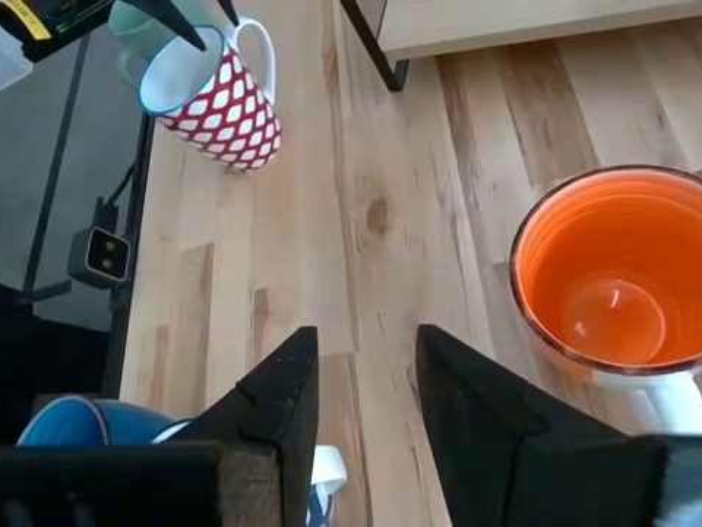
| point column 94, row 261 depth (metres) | 0.41 |
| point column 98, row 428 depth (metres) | 0.29 |
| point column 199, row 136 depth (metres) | 0.38 |
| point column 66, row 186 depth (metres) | 2.08 |
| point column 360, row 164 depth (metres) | 0.39 |
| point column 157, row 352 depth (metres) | 0.40 |
